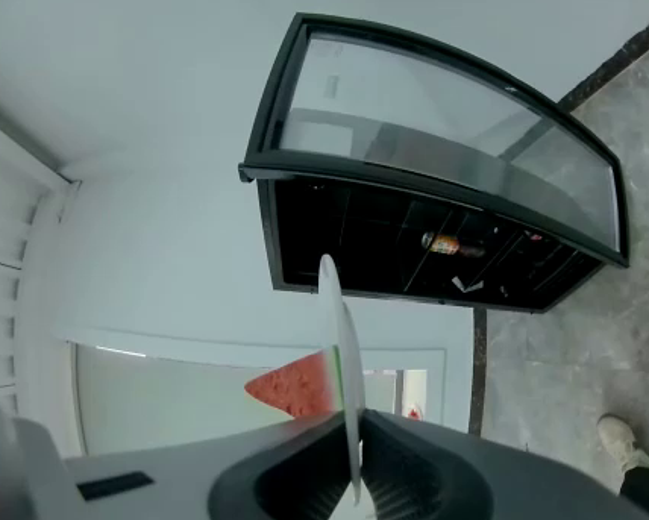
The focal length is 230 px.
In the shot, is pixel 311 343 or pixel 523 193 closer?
pixel 523 193

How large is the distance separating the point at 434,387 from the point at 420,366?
0.141 m

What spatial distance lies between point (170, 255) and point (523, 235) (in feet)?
4.909

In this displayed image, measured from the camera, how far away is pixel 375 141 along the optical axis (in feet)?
1.216

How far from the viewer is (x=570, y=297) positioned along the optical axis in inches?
21.36

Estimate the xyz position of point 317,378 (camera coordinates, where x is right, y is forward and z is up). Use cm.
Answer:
(-0.6, 12.4, -6.9)

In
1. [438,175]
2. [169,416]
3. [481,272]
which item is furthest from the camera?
[169,416]

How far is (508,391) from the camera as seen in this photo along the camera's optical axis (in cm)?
73.8

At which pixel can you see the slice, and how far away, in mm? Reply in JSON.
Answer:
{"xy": [297, 385], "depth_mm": 128}

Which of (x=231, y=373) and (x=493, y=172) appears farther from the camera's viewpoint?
(x=231, y=373)

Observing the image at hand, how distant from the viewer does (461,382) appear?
92.9 cm

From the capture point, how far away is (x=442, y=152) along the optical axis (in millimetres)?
375

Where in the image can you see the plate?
(346, 357)

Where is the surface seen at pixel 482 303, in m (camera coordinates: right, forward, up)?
(0.521, 0.634, -0.131)

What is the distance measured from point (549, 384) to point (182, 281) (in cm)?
172.3

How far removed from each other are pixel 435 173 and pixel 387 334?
0.817 m

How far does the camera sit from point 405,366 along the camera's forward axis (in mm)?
958

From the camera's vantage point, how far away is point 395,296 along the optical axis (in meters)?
0.637

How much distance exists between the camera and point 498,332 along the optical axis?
90.1 centimetres
